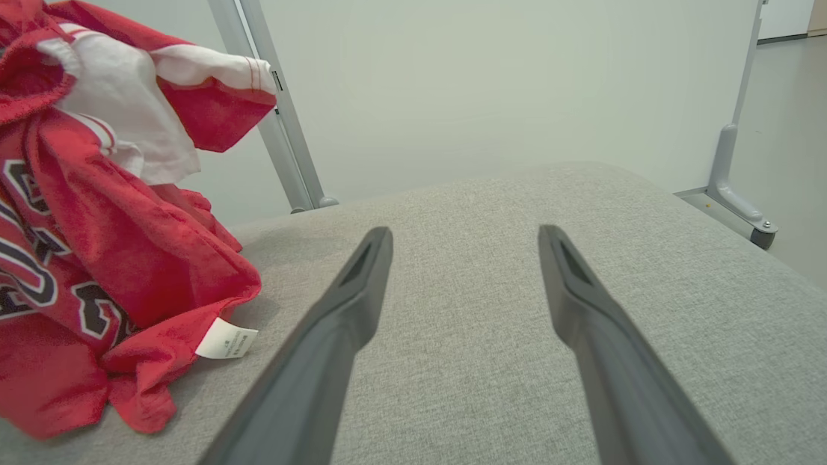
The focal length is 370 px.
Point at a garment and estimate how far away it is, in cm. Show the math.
Location: (86, 238)
Edges: (125, 18), (125, 423)
Apparent size = 423 - 18 = 405 px
True size ≈ 25.9 cm
Distance = focal length × true size / apparent size = 370 × 25.9 / 405 = 23.7 cm
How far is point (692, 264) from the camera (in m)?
0.293
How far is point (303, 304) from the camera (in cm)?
29.4
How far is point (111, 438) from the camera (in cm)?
21.1
